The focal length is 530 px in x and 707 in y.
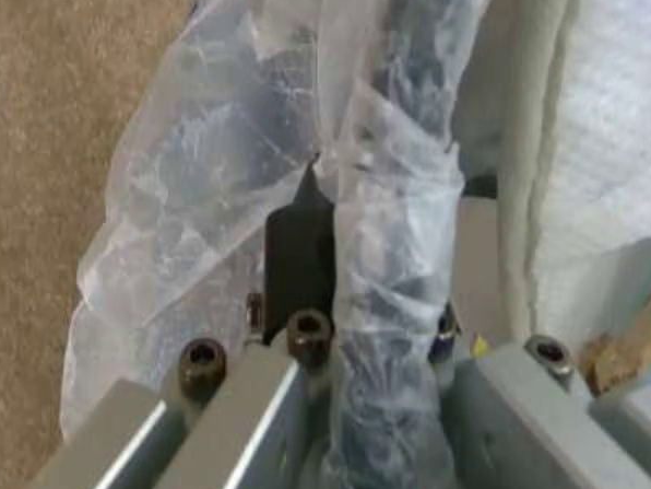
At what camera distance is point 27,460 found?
1.111 feet

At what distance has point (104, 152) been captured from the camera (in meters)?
0.381

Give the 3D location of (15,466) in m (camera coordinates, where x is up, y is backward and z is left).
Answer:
(-0.110, -0.337, 0.204)

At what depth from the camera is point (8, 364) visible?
0.348 meters

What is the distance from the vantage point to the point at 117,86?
0.393m

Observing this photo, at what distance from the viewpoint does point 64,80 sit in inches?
15.28

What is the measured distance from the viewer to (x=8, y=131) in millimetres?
376

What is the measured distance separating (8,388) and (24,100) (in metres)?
0.161

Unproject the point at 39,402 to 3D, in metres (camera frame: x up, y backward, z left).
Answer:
(-0.080, -0.347, 0.194)

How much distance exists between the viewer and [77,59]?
39.3cm

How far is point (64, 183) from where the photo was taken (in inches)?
14.74

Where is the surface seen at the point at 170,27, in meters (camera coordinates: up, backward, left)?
(0.130, -0.408, 0.125)

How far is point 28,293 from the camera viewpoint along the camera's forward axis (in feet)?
1.175
